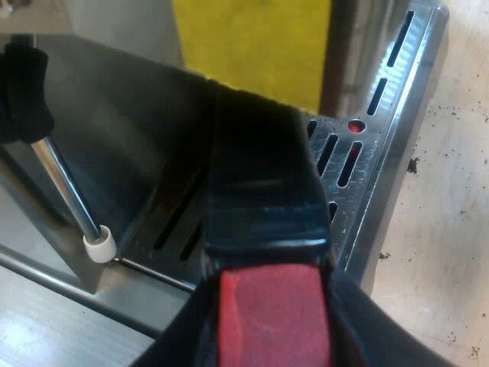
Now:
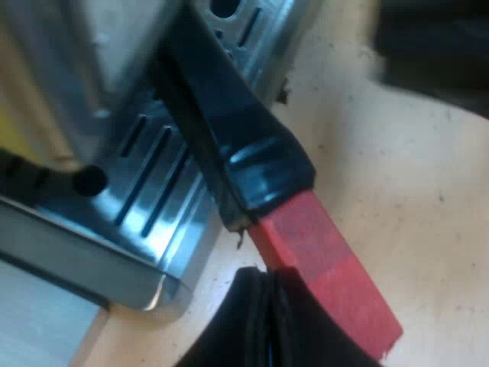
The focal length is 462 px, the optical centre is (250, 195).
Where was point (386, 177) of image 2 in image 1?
out of view
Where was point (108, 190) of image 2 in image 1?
hidden
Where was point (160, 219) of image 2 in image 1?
hidden
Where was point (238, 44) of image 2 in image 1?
[367, 111]
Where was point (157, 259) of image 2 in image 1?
hidden
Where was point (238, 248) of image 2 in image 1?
hidden
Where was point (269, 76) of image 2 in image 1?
[402, 137]
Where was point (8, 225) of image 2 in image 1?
[159, 297]
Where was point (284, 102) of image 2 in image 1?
[414, 170]
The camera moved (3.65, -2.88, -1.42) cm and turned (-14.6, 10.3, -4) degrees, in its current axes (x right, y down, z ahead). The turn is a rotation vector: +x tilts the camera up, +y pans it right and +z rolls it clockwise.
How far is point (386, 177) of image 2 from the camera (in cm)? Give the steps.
Same point in image 1: out of view, so can't triangulate
Estimated depth ≈ 36.0 cm
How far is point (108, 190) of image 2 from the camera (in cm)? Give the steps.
Same point in image 1: hidden, so can't triangulate
Estimated depth ≈ 25.9 cm
